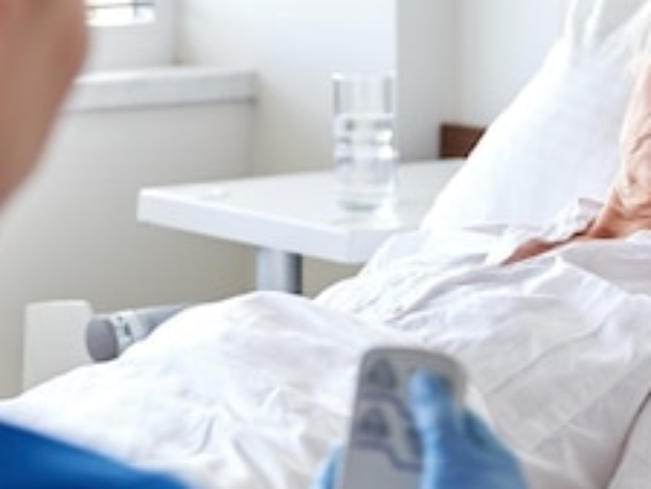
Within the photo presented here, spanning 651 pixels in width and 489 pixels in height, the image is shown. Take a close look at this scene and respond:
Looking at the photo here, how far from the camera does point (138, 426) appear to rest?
218 cm

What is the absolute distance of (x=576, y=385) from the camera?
222 cm

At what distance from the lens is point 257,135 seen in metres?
4.01

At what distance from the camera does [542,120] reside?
9.55ft

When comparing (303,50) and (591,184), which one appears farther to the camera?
(303,50)

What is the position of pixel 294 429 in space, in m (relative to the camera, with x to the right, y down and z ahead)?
(-0.03, 0.16, 2.12)

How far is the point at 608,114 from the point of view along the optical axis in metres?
2.85

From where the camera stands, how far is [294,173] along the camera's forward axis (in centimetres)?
396

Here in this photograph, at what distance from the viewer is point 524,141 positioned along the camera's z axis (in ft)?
9.55

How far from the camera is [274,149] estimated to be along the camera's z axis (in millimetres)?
3976

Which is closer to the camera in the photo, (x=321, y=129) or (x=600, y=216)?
(x=600, y=216)

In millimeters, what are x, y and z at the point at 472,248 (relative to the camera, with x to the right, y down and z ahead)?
(166, 5, 2714)

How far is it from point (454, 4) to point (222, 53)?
0.49 metres

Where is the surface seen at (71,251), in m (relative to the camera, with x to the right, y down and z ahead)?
(-0.40, 0.01, 3.79)

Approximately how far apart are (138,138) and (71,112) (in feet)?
0.48

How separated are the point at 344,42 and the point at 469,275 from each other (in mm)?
1350

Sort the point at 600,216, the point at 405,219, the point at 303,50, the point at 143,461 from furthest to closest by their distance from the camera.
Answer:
the point at 303,50, the point at 405,219, the point at 600,216, the point at 143,461

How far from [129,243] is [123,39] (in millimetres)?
357

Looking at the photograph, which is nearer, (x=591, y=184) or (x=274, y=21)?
(x=591, y=184)

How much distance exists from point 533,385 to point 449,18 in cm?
155

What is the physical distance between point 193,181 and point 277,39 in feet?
0.92

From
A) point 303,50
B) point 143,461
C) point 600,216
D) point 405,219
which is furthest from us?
point 303,50

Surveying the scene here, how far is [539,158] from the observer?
2881 millimetres
